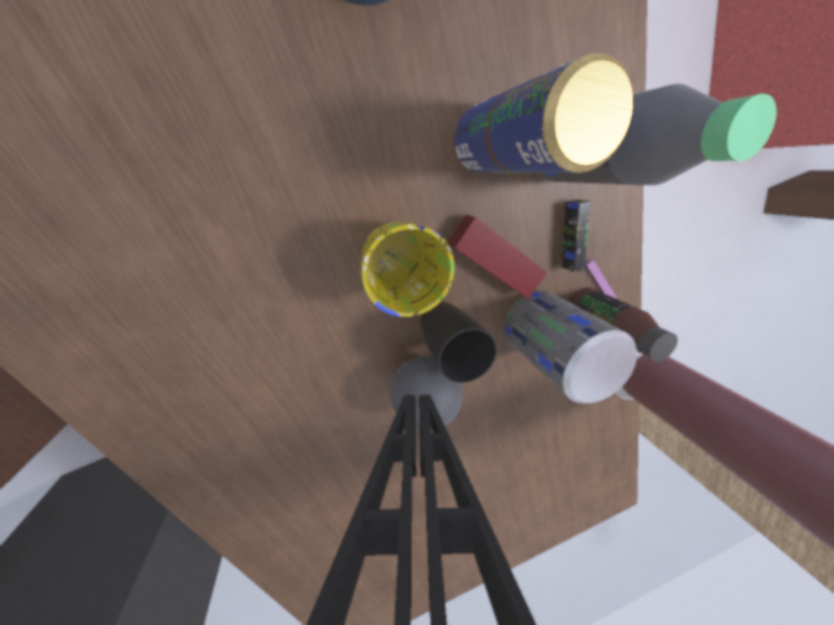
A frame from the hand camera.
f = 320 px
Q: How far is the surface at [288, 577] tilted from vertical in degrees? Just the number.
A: 90
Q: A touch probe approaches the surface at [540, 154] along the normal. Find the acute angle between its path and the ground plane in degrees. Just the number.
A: 0
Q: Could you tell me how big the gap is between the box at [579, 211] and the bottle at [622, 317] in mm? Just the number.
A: 35
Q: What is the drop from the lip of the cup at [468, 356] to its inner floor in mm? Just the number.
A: 75
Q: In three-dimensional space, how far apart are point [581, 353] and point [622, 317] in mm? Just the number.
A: 88
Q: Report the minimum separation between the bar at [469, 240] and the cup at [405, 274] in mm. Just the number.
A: 24
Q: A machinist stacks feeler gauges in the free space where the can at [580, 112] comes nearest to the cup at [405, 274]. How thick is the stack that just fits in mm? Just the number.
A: 64
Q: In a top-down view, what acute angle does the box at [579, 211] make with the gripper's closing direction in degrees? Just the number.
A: 82
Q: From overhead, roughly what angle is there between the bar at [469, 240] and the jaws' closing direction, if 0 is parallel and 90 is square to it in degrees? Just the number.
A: 35
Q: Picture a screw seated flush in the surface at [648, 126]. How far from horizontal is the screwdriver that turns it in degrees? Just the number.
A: 28
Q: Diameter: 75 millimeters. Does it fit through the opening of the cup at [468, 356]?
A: No.
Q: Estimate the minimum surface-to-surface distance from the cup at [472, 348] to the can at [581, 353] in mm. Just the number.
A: 51
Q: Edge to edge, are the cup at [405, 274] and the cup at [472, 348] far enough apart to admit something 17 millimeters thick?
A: Yes.
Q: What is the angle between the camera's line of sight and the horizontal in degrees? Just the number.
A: 62
